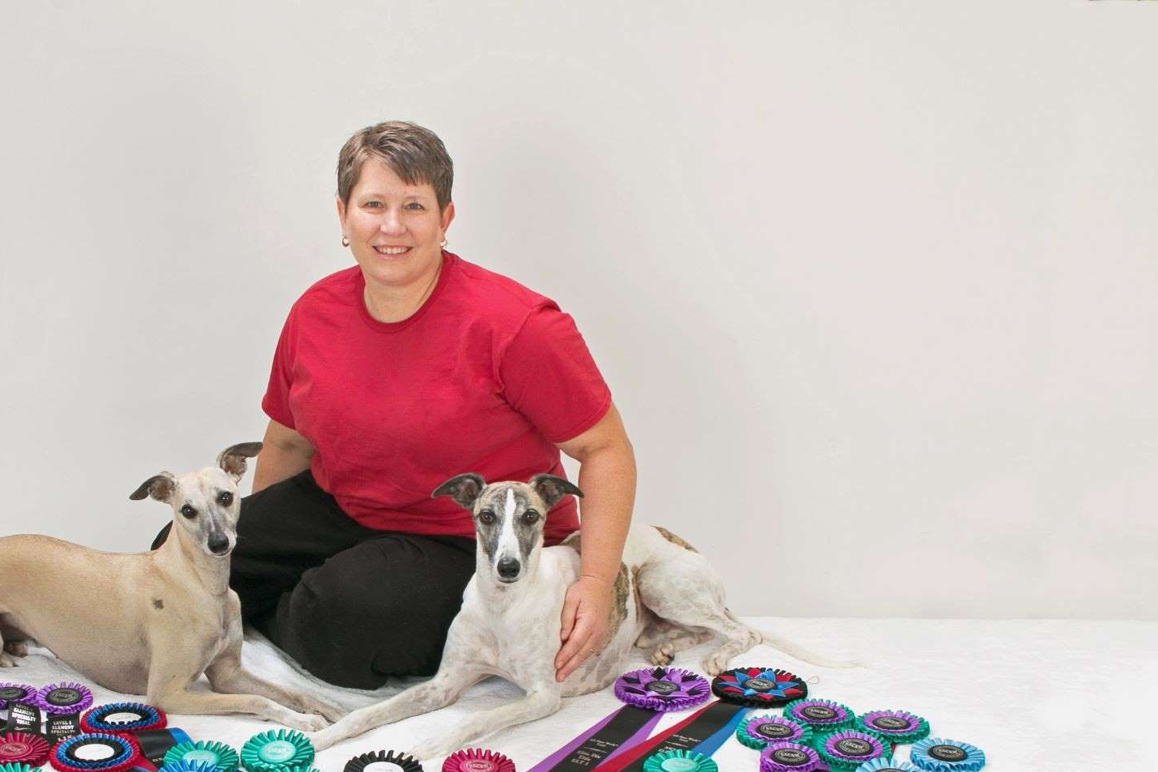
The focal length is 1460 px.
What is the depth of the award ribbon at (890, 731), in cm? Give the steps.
Opposite edges: (862, 726), (929, 726)
Real size ≈ 14.5 cm
Size in pixels = 929 - 862 = 67 px
Distance = focal length * real size / size in pixels = 1460 * 14.5 / 67 = 316.0 cm
